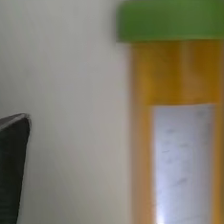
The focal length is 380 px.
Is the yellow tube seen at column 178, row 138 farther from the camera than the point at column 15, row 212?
Yes

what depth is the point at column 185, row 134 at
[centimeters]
About 10.9 cm

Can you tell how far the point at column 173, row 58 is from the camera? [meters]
About 0.106 m

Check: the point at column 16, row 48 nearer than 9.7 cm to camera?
No

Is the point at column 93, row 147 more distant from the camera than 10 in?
No

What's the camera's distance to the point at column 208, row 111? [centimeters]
About 10.9 cm

